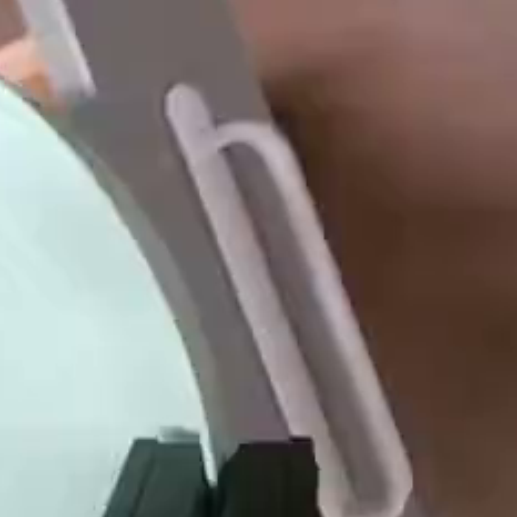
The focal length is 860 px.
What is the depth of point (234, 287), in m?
0.33
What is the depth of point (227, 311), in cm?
32.0
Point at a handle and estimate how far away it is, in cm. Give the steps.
Pixel: (198, 136)
Endpoints: (249, 322), (342, 286)
Span in the image = √((342 - 249)² + (322 - 286)²) = 100 px
Actual span ≈ 3.8 cm
Depth = focal length · actual span / span in the image = 860 · 3.8 / 100 = 32.7 cm
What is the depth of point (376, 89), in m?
0.56
